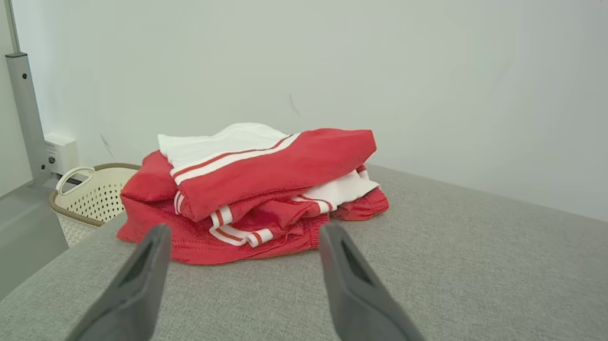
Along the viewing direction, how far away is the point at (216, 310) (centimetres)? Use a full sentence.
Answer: Along the camera's viewing axis, the point at (216, 310) is 24.5 centimetres out.
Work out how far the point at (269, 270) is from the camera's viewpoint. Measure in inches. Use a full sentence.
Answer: In camera coordinates, the point at (269, 270) has a depth of 11.2 inches.
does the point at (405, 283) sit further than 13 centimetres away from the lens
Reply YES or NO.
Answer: YES
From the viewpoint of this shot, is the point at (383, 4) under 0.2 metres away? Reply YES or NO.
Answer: NO
